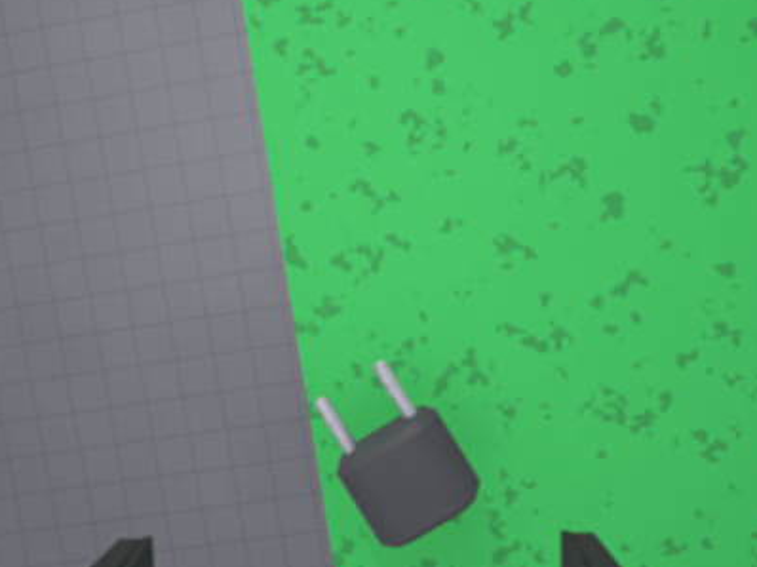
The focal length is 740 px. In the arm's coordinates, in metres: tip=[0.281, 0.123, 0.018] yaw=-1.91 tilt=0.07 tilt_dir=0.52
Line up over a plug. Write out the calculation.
Plug: at (402, 469)
Spot straight below the gripper: (370, 495)
Error right in the picture ≈ 0.008 m
Error up in the picture ≈ 0.007 m
Picture right, in the arm's axes = (cos(yaw), sin(yaw)) = (cos(-1.91), sin(-1.91)) = (-0.333, -0.943)
Picture up, in the arm's axes = (-sin(yaw), cos(yaw)) = (0.943, -0.333)
Move = error right × picture right + error up × picture up = 0.008 × (-0.333, -0.943) + 0.007 × (0.943, -0.333) = (0.004, -0.010) m
New position = tip + move = (0.281, 0.123) + (0.004, -0.010) = (0.285, 0.113) m
Length of the move = √(0.004² + (-0.010)²) = 0.011 m
Lined up to begin with (within 0.02 m)? 0.011 < 0.02, so yes
